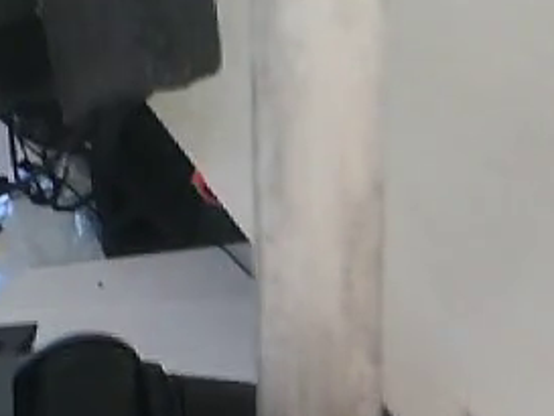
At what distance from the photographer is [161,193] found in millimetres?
1484

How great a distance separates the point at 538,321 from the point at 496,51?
0.478 ft

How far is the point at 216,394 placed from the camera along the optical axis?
1.701ft

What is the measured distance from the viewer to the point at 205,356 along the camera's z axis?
1.504 metres

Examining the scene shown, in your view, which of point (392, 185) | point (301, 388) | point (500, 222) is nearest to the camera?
point (301, 388)

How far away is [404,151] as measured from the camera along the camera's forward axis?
1.856 ft

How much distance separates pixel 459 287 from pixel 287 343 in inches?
15.72

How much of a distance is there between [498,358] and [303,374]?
14.51 inches

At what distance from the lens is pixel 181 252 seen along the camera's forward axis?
158.8cm

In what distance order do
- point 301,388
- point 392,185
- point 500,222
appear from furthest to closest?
point 392,185 > point 500,222 > point 301,388

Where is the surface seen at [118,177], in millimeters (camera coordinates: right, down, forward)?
(-229, -44, 1456)

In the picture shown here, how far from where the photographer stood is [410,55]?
0.579 m

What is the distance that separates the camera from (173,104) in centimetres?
97.4

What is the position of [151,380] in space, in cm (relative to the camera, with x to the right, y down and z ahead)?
(-6.4, 8.9, 51.2)

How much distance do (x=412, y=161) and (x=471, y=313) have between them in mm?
110

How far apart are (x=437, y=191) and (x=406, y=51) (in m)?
0.101

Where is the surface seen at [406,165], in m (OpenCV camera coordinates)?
(0.073, -0.024, 0.561)

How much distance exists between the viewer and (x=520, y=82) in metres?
0.480

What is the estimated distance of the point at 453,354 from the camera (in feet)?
1.596

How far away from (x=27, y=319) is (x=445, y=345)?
44.26 inches

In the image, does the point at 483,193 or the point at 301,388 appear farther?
the point at 483,193

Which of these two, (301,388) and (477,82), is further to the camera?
(477,82)
